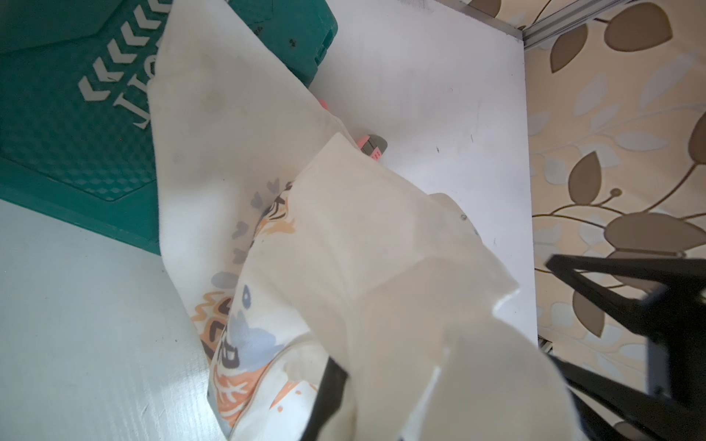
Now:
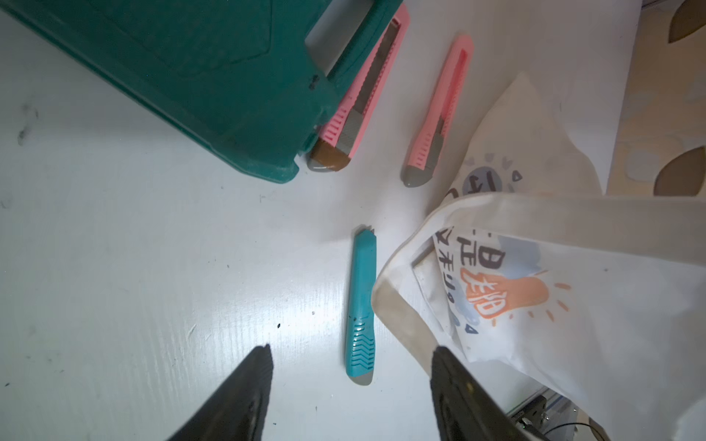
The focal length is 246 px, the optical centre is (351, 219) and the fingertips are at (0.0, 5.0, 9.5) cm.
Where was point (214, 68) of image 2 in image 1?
[127, 193]
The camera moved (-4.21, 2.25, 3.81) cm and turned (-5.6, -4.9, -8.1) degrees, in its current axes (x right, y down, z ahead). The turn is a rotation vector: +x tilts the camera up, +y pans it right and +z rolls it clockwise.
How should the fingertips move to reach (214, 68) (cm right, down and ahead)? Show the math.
Match in image 1: (127, 193)
Lens distortion: small, but non-square pixels can throw off triangulation
Estimated depth ≈ 12.5 cm
Right of the camera ≈ -7.0 cm
Down from the camera ≈ -7.2 cm
From the fingertips = (right, down, depth) - fingertips = (-7.0, -7.2, 12.5) - (0.0, 5.0, 9.5) = (-7.0, -12.2, 3.0) cm
Between the fingers? no
